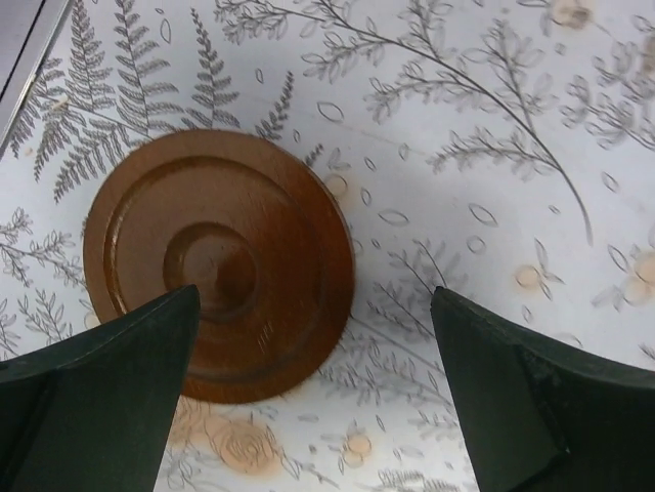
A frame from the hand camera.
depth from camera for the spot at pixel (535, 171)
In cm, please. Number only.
14.0
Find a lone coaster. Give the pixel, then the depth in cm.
(220, 246), 15.6 cm
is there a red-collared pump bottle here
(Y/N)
N
